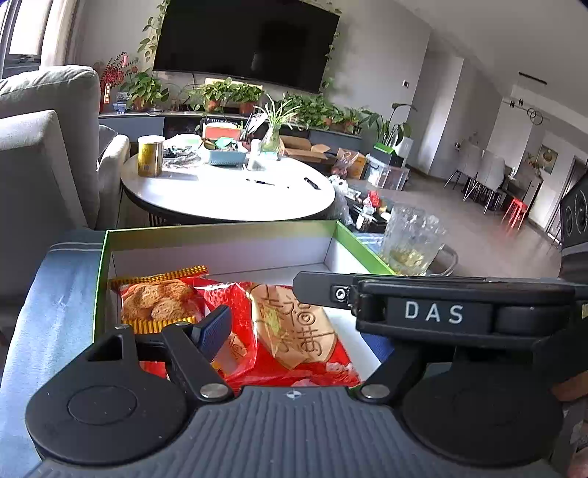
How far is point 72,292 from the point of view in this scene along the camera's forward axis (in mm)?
222

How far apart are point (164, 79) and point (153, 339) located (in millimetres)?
2449

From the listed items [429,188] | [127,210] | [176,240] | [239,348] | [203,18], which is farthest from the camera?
[429,188]

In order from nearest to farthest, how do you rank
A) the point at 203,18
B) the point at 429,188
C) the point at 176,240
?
the point at 176,240
the point at 203,18
the point at 429,188

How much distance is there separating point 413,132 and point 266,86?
2.592 m

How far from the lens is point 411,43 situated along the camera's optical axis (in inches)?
99.10

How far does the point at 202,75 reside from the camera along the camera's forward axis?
1943 mm

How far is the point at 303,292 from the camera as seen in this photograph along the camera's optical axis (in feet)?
0.497

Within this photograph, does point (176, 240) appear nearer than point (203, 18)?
Yes

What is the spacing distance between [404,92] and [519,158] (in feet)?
10.161

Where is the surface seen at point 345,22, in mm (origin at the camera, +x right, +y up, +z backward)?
(517, 2285, -2094)

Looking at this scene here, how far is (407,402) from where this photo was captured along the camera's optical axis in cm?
5.4

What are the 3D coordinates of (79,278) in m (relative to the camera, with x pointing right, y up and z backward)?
(-0.244, -0.036, -0.242)

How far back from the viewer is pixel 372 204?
106.1cm

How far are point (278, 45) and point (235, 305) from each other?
2598 mm

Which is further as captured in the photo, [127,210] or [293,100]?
[293,100]

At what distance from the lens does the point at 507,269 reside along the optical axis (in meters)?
2.047

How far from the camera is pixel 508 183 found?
370.3cm

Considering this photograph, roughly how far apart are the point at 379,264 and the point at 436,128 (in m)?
4.432

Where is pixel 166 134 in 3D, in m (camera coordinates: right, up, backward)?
(-1.021, 0.901, -1.904)

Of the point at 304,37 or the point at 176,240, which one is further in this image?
the point at 304,37

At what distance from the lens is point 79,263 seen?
260 millimetres

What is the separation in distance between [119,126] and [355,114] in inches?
92.20
